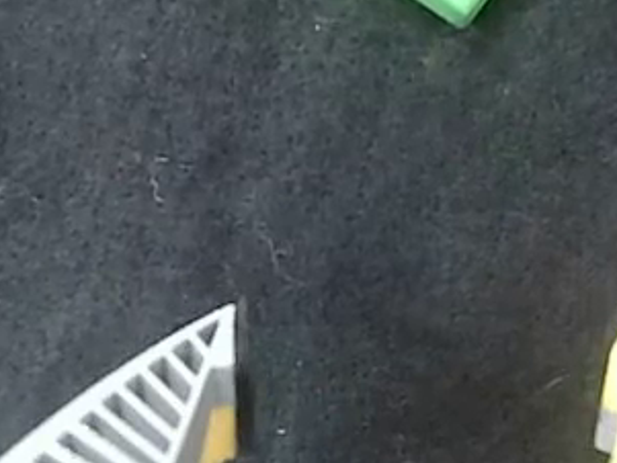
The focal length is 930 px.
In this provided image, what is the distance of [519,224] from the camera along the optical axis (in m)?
0.146

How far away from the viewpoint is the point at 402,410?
0.477 ft

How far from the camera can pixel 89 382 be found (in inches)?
5.91

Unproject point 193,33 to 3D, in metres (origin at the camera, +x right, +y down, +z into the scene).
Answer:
(-0.019, -0.033, 0.154)

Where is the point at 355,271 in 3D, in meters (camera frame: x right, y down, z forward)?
(0.007, 0.006, 0.148)

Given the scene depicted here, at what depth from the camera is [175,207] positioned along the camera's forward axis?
0.152 metres

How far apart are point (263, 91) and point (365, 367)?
48mm

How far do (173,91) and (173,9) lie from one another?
0.046 feet

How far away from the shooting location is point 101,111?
6.09 inches

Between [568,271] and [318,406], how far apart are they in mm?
44

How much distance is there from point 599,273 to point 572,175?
1.6cm

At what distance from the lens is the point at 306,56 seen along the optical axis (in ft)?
0.498

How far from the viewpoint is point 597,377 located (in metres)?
0.142

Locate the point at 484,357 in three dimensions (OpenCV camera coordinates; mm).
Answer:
(27, 19, 145)

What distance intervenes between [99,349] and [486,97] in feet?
0.244

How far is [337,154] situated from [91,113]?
42mm

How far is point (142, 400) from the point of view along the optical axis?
111 mm

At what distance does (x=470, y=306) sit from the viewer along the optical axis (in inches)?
5.73
